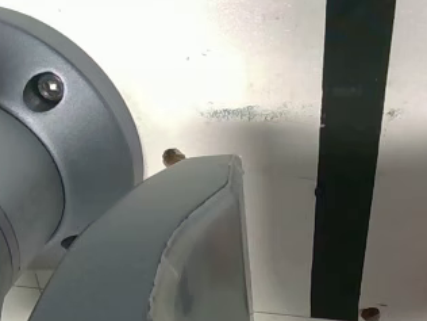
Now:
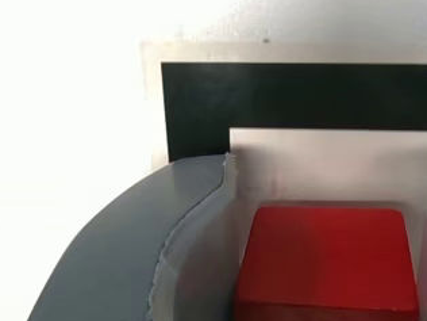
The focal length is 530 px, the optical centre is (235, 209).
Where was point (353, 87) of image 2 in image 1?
out of view
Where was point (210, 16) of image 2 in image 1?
out of view
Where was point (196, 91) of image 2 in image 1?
out of view
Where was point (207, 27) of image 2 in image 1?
out of view
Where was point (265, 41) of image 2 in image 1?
out of view
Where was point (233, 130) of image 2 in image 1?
out of view
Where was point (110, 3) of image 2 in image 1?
out of view
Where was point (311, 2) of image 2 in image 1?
out of view
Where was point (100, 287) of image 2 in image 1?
on the gripper
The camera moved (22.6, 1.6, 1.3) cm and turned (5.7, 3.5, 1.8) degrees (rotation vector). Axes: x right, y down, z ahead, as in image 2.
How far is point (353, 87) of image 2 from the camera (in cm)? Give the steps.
In image 1: out of view, so can't triangulate
Depth by eye ≈ 14.0 cm
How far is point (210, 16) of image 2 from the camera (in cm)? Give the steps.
In image 1: out of view, so can't triangulate
Depth by eye ≈ 13.5 cm
